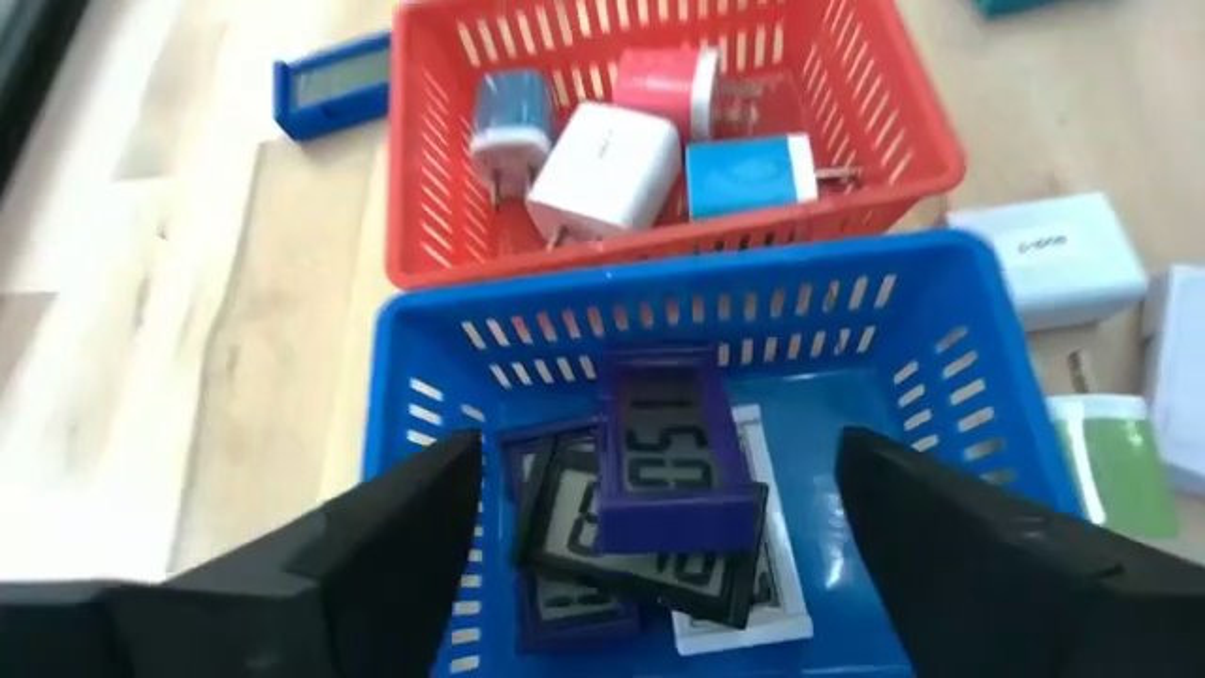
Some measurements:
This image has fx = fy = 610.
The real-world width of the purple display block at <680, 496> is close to 1.3 inches.
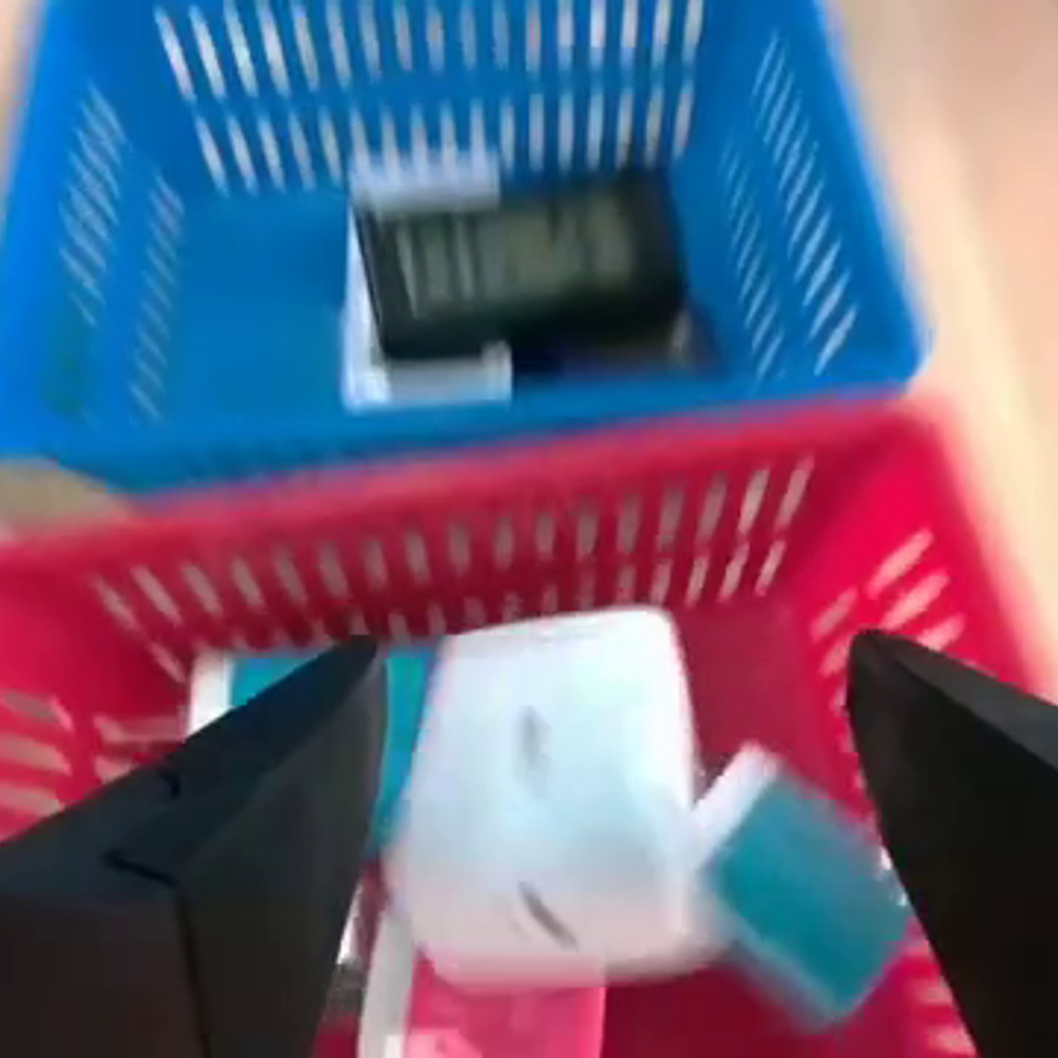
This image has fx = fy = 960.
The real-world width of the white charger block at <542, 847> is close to 1.7 inches.
